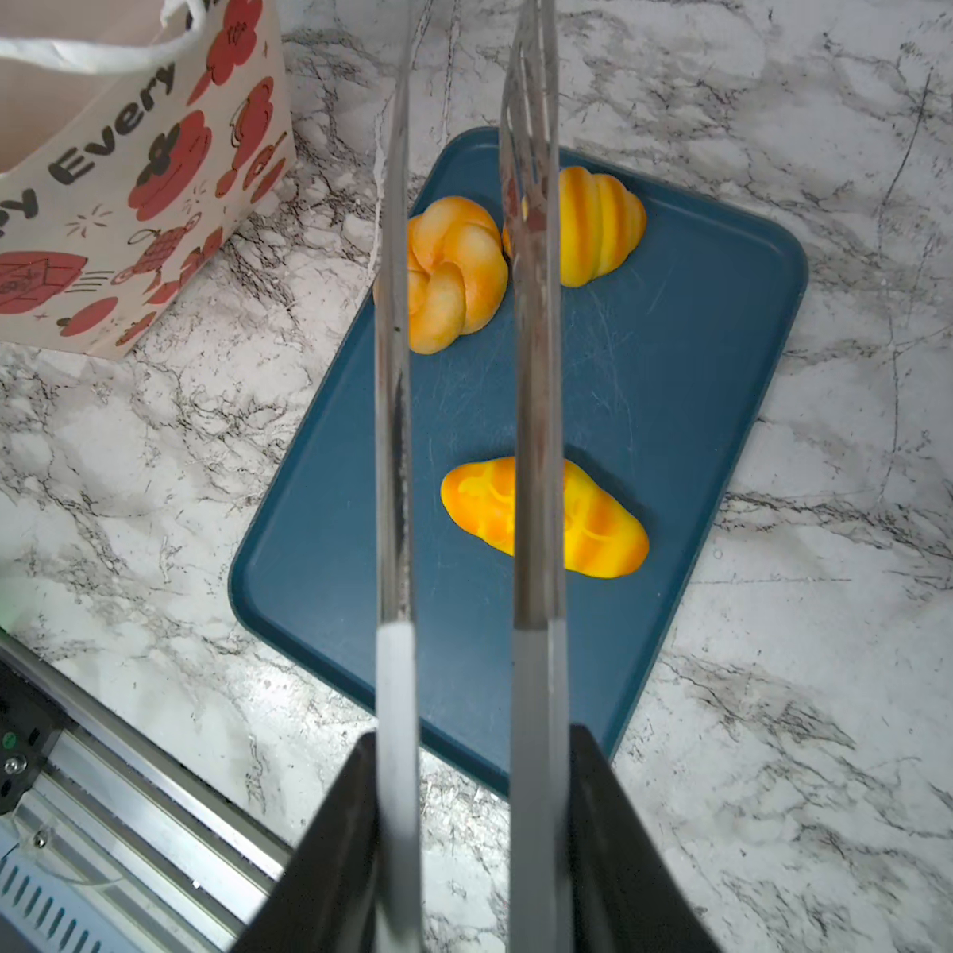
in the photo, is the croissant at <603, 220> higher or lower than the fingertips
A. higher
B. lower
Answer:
A
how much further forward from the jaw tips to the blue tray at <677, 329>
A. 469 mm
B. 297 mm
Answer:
B
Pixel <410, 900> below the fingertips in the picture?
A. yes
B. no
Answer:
A
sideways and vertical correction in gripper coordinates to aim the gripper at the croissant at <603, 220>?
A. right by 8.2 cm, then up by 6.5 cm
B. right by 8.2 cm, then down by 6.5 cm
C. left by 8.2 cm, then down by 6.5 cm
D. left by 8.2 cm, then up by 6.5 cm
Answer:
A
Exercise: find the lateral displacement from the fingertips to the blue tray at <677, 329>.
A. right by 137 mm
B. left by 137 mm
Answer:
A
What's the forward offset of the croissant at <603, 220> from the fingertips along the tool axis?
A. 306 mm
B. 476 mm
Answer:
A
